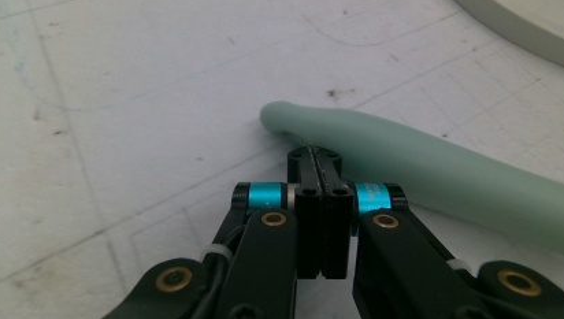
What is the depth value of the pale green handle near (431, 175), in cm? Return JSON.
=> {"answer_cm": 8.8}
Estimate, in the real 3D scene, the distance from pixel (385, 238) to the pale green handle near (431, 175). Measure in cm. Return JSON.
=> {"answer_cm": 3.8}
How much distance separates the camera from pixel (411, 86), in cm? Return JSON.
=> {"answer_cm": 14.3}
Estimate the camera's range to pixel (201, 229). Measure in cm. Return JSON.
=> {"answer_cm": 10.7}
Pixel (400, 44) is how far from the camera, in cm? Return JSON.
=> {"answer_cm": 15.6}
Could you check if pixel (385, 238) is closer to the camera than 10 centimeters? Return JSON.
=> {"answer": true}
